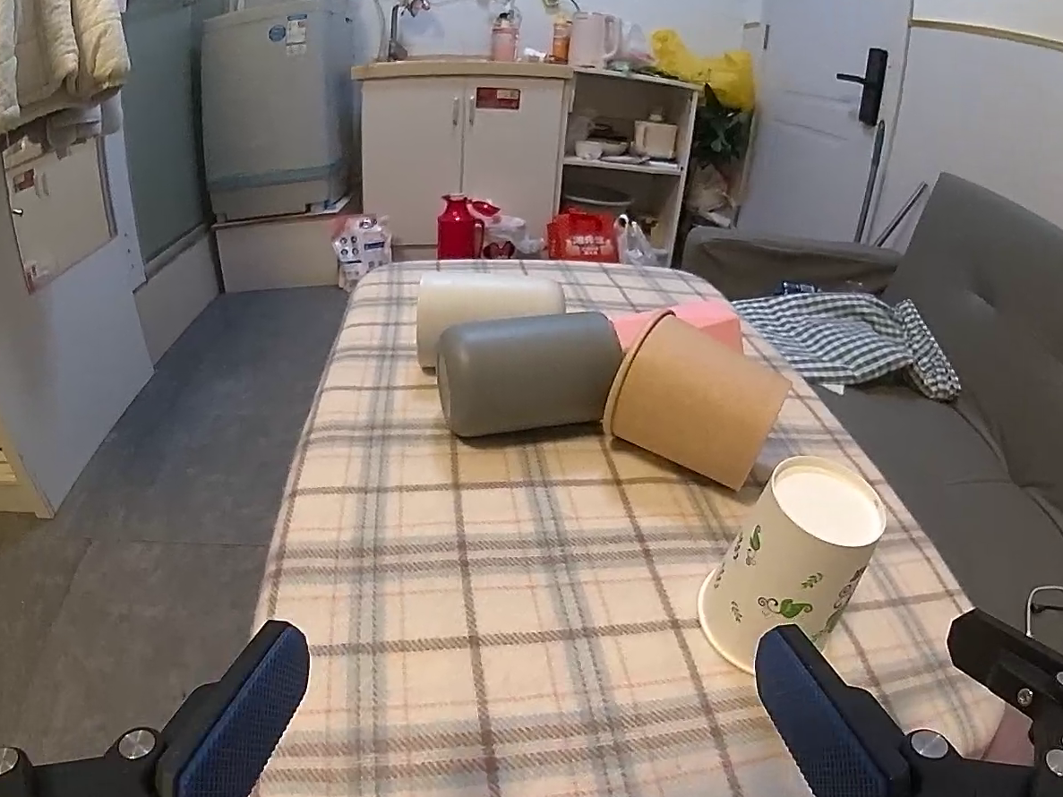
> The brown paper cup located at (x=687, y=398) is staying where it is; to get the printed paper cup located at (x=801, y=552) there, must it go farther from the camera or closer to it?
farther
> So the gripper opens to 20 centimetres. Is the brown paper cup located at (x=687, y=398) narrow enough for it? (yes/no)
Yes
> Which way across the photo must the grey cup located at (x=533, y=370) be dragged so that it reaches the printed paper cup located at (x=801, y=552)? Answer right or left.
right
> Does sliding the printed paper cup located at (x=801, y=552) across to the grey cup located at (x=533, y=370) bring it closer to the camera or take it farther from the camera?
farther
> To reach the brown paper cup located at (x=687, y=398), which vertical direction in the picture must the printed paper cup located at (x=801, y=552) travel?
up
